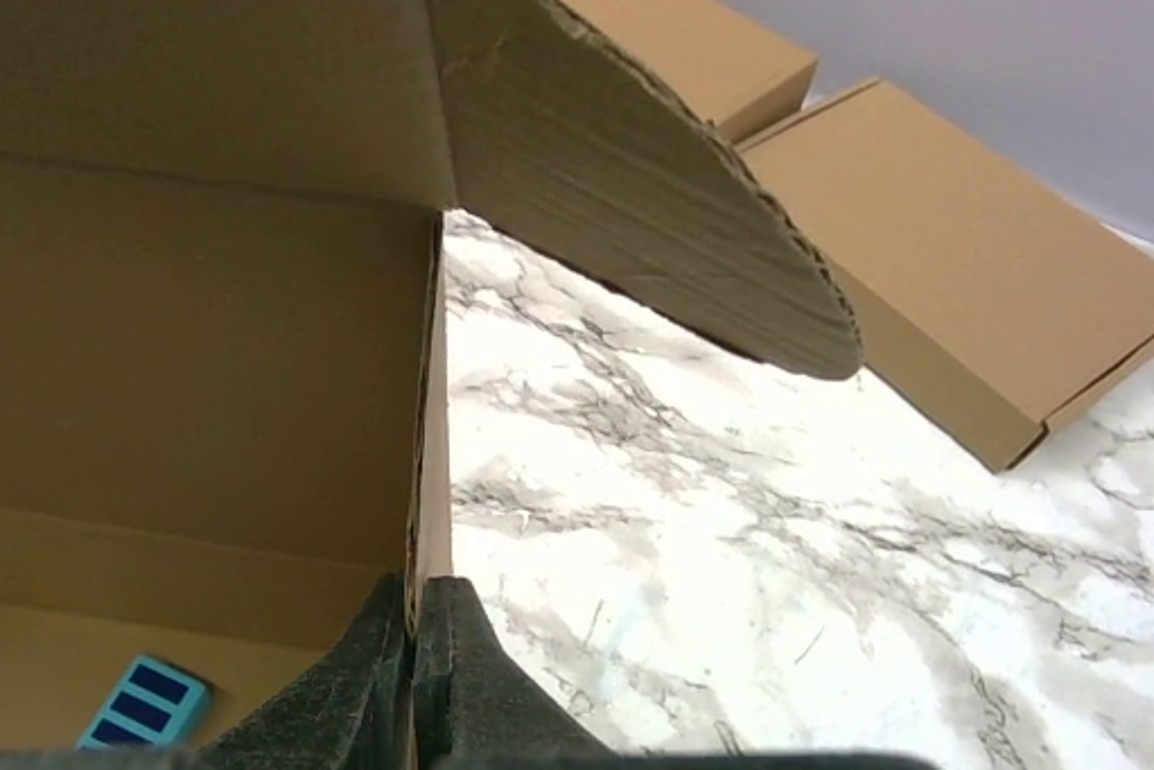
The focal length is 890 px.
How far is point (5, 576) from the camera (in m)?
0.315
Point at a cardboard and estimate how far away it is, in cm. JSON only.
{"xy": [89, 208], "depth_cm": 17.1}
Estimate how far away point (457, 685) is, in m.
0.095
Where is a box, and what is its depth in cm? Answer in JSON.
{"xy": [1008, 310], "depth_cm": 39.6}
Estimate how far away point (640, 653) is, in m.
0.340
